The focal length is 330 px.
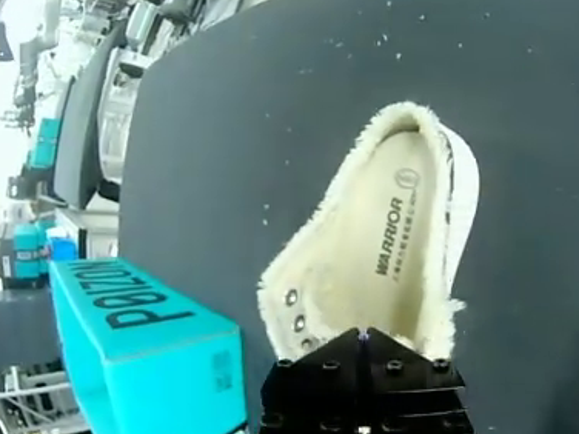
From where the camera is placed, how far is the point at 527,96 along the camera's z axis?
0.158 m

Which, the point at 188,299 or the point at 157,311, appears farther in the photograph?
the point at 188,299

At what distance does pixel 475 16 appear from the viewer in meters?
0.180

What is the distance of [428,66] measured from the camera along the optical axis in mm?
206

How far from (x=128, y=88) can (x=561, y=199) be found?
3.484 metres

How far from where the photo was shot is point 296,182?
28.5 centimetres

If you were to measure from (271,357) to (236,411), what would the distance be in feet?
0.319

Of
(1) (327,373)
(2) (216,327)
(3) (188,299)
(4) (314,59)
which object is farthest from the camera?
(3) (188,299)

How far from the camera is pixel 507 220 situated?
16.9 cm

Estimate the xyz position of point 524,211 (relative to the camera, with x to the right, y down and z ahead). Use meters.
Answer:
(0.142, -0.003, 0.162)

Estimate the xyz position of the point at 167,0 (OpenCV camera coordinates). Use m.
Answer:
(-0.921, -1.424, 1.745)

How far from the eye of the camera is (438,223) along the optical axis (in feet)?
0.473

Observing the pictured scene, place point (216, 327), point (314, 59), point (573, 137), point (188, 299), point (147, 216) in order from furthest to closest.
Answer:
point (147, 216) → point (188, 299) → point (216, 327) → point (314, 59) → point (573, 137)

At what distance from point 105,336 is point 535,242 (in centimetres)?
35.2

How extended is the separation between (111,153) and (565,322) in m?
3.268

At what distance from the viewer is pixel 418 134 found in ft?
0.595

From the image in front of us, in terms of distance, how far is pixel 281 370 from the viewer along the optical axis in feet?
0.289

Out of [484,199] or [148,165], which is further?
[148,165]

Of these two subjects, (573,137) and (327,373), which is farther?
(573,137)

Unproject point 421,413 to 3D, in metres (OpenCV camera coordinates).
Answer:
(0.031, 0.051, 0.067)

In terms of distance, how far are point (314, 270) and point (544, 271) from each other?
5.53 inches

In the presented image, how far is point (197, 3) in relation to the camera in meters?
1.849

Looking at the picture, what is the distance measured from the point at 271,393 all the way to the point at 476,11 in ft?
0.872
